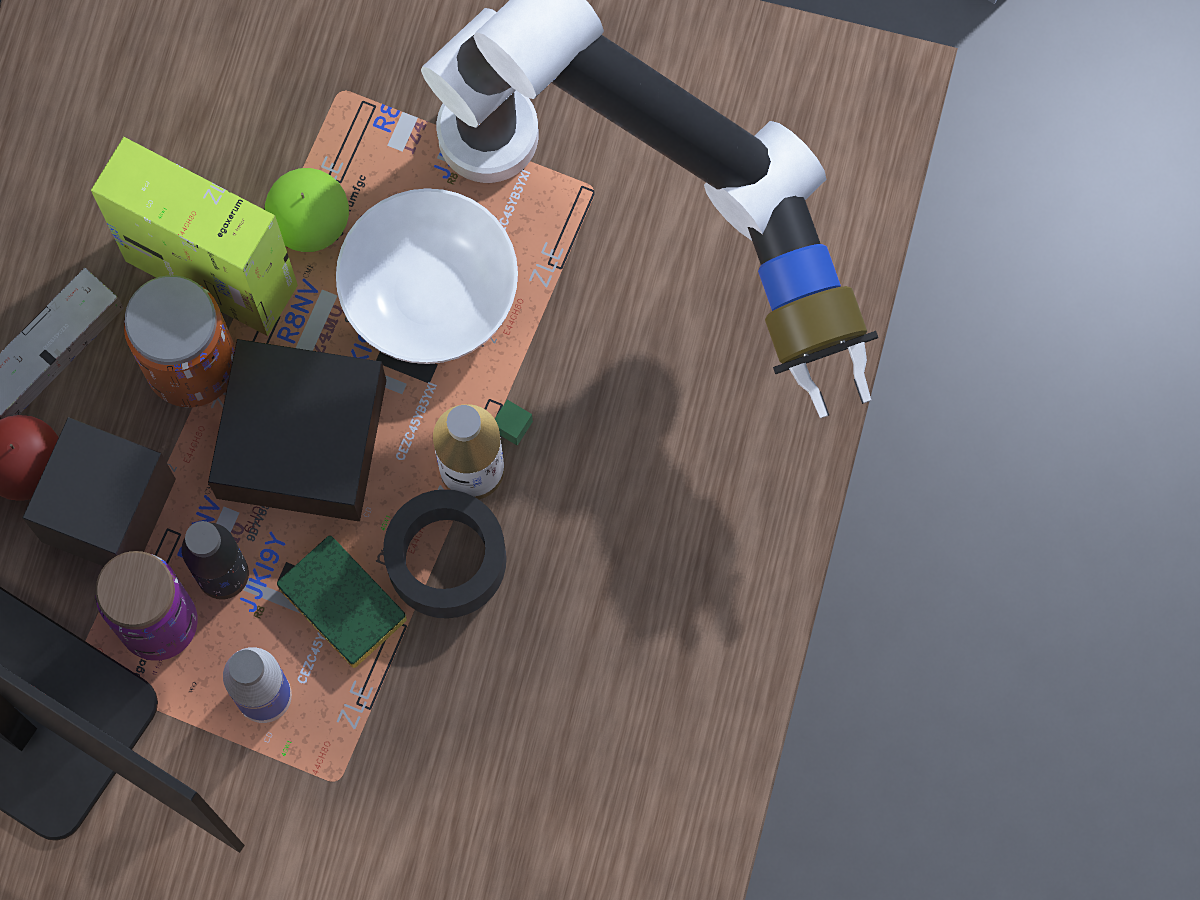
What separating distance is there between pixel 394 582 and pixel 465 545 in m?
0.09

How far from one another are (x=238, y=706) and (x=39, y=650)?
0.671 feet

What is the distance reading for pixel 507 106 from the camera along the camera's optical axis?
2.89 meters

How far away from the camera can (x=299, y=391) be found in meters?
2.88

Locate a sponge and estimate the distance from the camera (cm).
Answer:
(342, 601), 287.0 cm

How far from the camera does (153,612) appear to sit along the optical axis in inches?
107.90

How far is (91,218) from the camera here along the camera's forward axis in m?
2.99

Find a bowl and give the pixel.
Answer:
[426, 276]

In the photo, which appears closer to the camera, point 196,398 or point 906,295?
point 196,398

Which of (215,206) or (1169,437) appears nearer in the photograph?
(215,206)

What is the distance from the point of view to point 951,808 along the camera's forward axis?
11.440 ft

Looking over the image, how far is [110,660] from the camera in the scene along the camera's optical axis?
2874mm

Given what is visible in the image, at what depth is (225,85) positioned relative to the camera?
9.925 feet

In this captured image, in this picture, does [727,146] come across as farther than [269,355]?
No

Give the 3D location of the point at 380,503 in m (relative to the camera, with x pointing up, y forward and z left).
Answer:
(-0.050, 2.920, 0.205)

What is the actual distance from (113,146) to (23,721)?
1.896 feet

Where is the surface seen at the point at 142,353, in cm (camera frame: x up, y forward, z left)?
(8.7, 280.3, 41.1)

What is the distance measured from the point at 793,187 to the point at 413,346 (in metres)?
0.42

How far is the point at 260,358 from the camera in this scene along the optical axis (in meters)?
2.89
